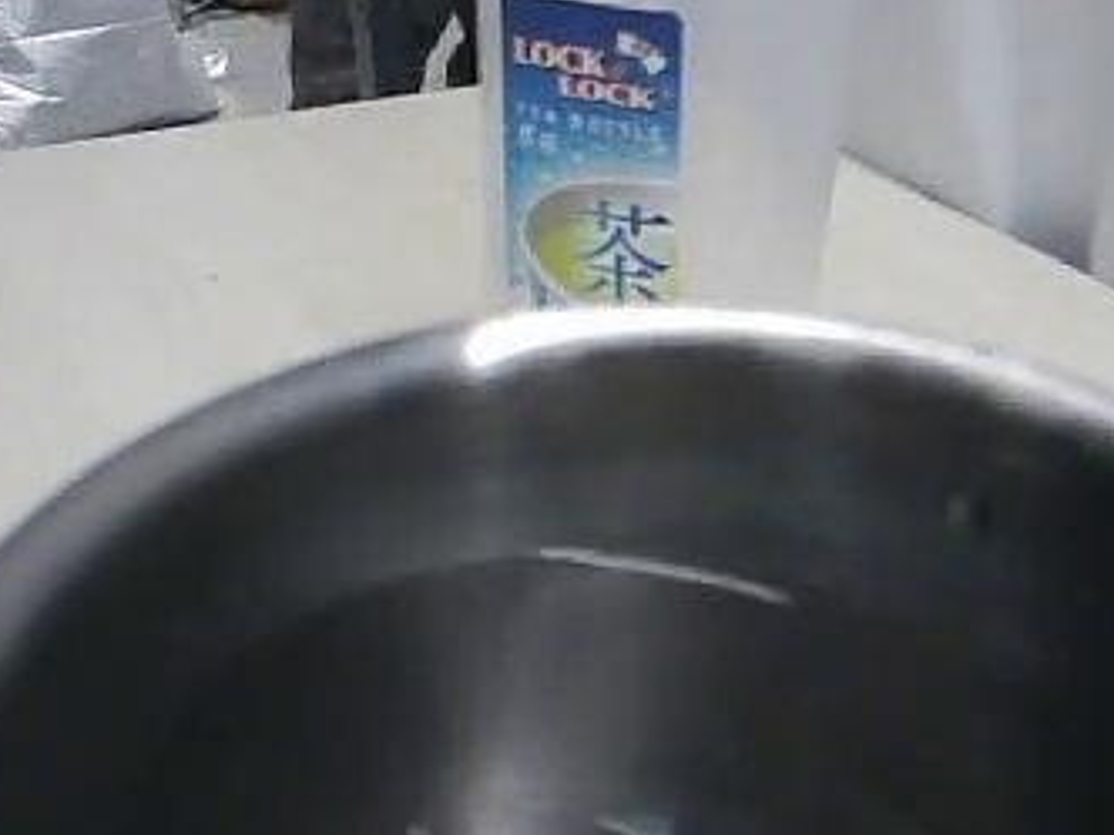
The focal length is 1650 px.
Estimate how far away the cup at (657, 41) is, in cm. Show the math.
Real span ≈ 7.1 cm
Edges: (484, 41), (847, 41)
Span in pixels = 847 - 484 = 363 px
Distance = focal length * real span / span in pixels = 1650 * 7.1 / 363 = 32.3 cm
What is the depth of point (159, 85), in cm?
294.8
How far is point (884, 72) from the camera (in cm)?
58.9
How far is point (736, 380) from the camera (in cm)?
12.5
